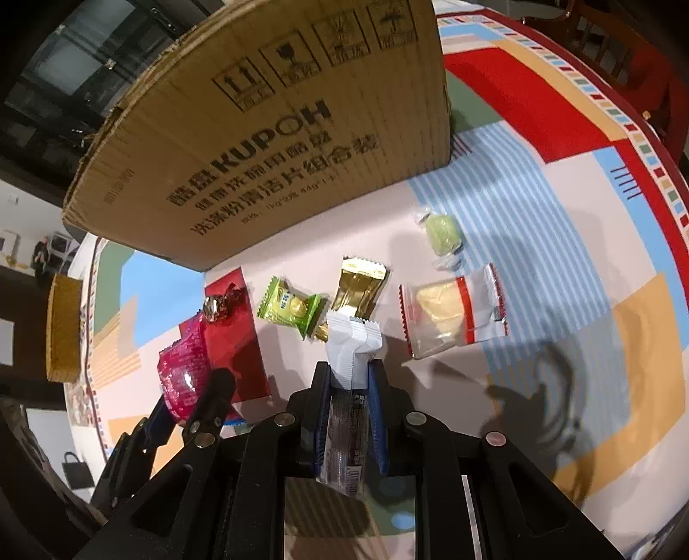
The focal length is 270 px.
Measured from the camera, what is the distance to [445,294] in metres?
0.142

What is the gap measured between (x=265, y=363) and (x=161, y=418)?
0.287 ft

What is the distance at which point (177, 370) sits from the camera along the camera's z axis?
0.130 m

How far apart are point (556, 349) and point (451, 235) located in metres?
0.097

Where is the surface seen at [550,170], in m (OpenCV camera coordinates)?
(0.150, -0.094, 0.137)

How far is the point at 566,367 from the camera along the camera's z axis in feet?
0.383

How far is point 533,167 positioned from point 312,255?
179mm

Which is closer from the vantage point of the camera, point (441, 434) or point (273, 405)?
point (441, 434)

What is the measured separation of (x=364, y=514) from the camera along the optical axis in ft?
0.454

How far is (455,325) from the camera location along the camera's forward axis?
13.8cm

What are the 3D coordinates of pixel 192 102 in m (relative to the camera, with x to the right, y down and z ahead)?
(-0.064, -0.080, 0.073)

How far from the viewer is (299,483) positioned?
0.158 metres

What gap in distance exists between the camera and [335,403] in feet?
0.364

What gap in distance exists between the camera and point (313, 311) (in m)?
0.168

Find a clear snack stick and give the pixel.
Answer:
(349, 413)

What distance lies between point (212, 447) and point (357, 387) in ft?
0.221

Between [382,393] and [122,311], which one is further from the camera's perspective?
[122,311]
